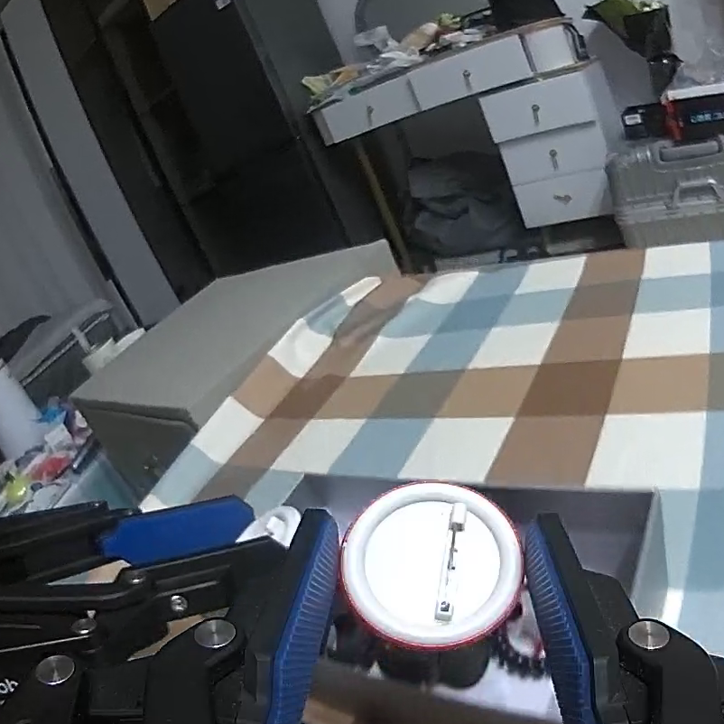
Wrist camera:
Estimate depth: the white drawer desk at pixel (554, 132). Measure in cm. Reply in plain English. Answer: Seen from the camera, the white drawer desk at pixel (554, 132) lies at a depth of 153.6 cm.
